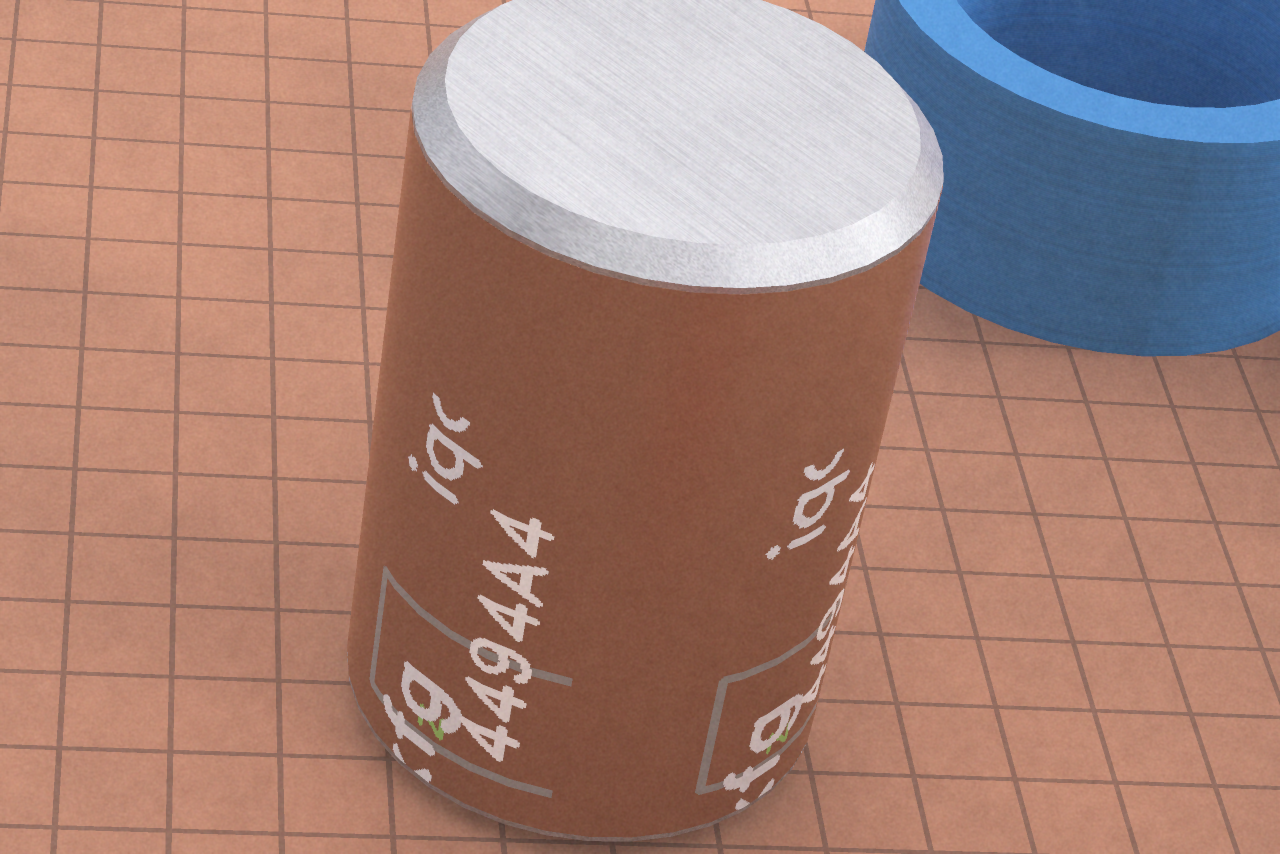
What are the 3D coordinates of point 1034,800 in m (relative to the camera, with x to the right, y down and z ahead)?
(0.062, 0.058, 0.504)

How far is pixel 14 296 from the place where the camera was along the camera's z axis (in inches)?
22.37

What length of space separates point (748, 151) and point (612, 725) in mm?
87

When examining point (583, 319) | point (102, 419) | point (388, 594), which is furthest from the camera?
point (102, 419)

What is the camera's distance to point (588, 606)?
0.449m

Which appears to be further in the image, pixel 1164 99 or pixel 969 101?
pixel 1164 99

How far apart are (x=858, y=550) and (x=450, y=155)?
145 millimetres

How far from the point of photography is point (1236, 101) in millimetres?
653

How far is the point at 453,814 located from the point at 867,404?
3.66 inches

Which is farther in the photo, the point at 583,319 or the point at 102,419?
the point at 102,419

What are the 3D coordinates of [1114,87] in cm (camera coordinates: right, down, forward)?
(9.8, -7.0, 66.8)

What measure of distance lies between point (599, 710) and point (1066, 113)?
170mm

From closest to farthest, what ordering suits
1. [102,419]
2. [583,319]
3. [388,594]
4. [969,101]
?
[583,319]
[388,594]
[102,419]
[969,101]

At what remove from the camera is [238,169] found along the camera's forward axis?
0.609 meters

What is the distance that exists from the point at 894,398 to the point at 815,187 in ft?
0.510

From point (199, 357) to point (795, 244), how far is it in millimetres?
173

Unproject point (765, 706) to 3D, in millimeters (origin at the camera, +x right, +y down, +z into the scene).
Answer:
(18, 41, 473)

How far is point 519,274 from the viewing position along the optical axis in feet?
1.385

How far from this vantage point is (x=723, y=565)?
44.8cm

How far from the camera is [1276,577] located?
21.93 inches

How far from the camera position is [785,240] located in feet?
1.376

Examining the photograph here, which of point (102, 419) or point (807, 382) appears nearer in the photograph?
point (807, 382)

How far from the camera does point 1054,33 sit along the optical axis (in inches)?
26.01
